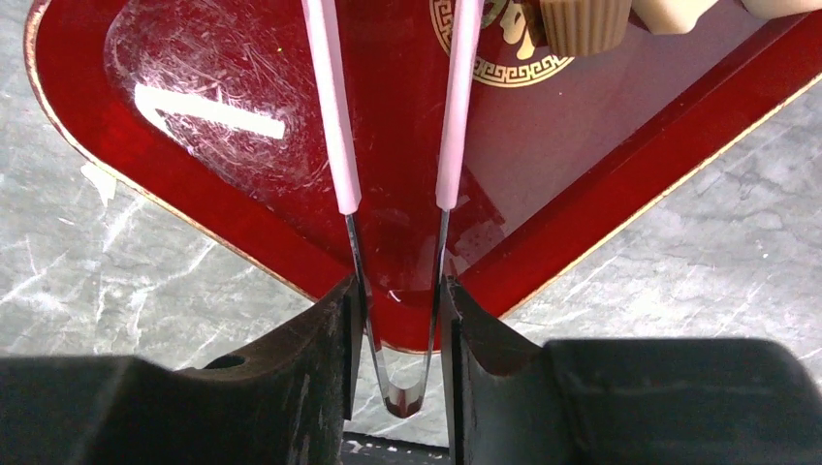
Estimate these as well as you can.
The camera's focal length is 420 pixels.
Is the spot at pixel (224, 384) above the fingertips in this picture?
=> no
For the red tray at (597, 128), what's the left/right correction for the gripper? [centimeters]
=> 7.0 right
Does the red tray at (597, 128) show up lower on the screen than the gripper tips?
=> no
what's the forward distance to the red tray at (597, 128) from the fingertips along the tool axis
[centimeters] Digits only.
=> 4.5
